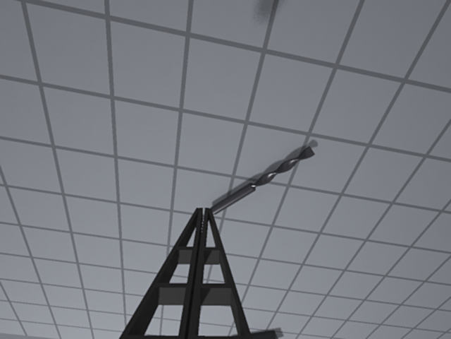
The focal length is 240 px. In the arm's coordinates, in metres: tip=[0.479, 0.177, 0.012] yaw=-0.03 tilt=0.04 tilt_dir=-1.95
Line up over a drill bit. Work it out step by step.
Drill bit: pixel (261, 181)
Going straight down, the gripper lands at: (213, 145)
Offset right in the image ≈ 0.039 m
Offset up in the image ≈ -0.029 m
Image right, in the arm's axes = (cos(yaw), sin(yaw)) = (cos(-0.03), sin(-0.03)) = (1.000, -0.030)
Image up, in the arm's axes = (-sin(yaw), cos(yaw)) = (0.030, 1.000)
Move = offset right × image right + offset up × image up = 0.039 × (1.000, -0.030) + (-0.029) × (0.030, 1.000) = (0.038, -0.030) m
New position = tip + move = (0.479, 0.177) + (0.038, -0.030) = (0.517, 0.147) m
Distance to move = √(0.038² + (-0.030)²) = 0.048 m
Lined up to begin with (within 0.02 m)? 0.048 ≥ 0.02, so no
